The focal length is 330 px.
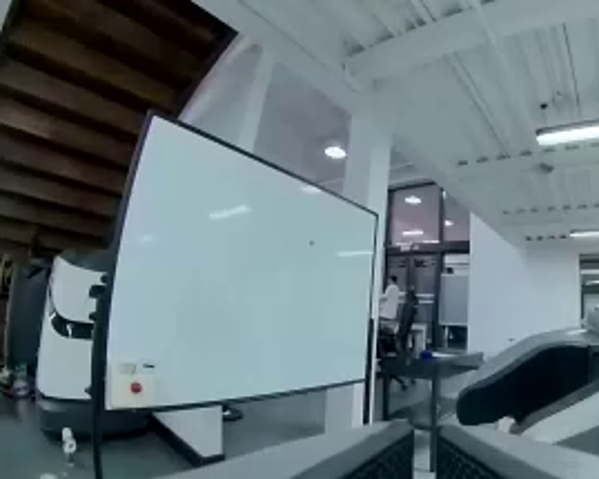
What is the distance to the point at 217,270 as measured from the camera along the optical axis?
3.947 feet

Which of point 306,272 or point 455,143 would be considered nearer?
point 306,272

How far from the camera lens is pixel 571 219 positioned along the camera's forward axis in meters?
3.39

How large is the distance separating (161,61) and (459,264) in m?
4.08

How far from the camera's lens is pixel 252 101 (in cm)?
194.0

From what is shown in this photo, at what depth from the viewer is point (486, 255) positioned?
14.217 ft

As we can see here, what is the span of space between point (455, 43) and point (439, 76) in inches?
22.36

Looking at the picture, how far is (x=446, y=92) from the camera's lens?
7.552ft

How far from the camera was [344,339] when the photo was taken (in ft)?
5.08

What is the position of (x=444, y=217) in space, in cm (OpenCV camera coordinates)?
(199.4, -33.8, 441.5)

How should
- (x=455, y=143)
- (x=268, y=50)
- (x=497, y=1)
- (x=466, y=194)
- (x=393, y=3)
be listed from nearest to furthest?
(x=497, y=1) < (x=393, y=3) < (x=268, y=50) < (x=455, y=143) < (x=466, y=194)

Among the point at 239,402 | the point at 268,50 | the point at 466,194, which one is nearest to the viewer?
the point at 239,402

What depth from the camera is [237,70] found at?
2196mm

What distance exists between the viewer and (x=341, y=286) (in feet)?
5.17

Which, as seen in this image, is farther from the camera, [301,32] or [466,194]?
[466,194]

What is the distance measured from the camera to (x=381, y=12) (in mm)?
1802

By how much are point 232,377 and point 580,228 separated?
4403 mm

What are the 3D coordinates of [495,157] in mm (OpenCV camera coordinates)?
(1896, -873, 2926)

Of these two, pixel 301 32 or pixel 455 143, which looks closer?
pixel 301 32

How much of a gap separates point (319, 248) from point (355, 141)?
1238 millimetres

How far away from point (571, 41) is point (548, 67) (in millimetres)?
271

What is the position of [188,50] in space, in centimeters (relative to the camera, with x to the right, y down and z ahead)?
(-78.3, -121.4, 216.2)

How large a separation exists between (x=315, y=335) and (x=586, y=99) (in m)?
2.55
